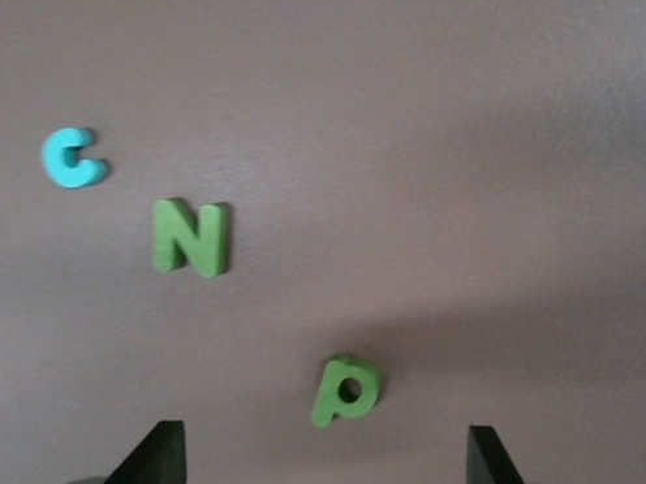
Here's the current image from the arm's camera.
Suppose the picture is mirrored top-to-bottom. Is the light blue C-shaped letter at (69, 171) then to the right or left of the green letter at (181, 242)?
Left.
If a crop mistakenly cut the light blue C-shaped letter at (69, 171) out of the photo, which half was kept, left or right?
Right.
